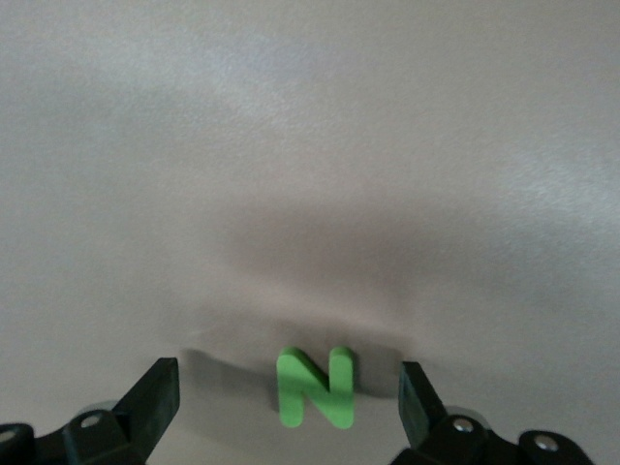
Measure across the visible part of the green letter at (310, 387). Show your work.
Physical span ≈ 3.0 cm
Endpoints: (278, 387), (353, 387)
Span in pixels = 353 - 278 = 75 px
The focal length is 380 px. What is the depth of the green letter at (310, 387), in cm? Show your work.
Depth = focal length · physical span / span in pixels = 380 · 3.0 / 75 = 15.2 cm
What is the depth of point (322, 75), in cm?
13.3
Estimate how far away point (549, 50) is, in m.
0.126
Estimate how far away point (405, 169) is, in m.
0.137
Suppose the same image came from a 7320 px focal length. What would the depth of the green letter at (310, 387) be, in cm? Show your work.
Depth = focal length · physical span / span in pixels = 7320 · 3.0 / 75 = 292.8 cm
